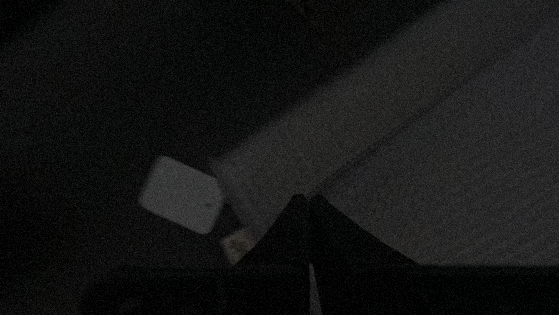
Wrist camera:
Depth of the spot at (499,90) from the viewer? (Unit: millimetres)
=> approx. 168 mm
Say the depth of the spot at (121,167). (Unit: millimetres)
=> approx. 183 mm
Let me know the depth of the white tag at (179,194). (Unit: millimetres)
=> approx. 178 mm
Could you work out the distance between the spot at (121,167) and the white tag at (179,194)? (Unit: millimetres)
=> approx. 43 mm
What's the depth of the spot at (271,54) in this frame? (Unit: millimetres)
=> approx. 182 mm
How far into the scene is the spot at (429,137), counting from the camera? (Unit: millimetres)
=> approx. 169 mm
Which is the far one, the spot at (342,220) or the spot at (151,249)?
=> the spot at (151,249)
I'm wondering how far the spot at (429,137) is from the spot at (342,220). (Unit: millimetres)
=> approx. 118 mm
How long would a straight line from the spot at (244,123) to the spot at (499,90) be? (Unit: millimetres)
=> approx. 156 mm
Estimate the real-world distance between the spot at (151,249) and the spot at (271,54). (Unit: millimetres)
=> approx. 145 mm
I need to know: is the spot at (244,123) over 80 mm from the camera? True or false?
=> true
